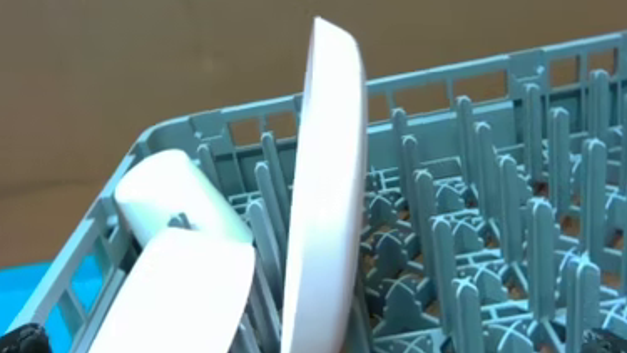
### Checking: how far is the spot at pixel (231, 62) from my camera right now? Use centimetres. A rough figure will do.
59 centimetres.

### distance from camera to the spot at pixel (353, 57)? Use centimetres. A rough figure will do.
23 centimetres.

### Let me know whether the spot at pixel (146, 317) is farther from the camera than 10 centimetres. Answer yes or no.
Yes.

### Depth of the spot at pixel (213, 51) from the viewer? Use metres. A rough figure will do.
0.58 metres.

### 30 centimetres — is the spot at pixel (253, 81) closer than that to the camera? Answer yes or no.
No.

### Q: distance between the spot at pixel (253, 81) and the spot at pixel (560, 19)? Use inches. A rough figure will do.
13 inches.

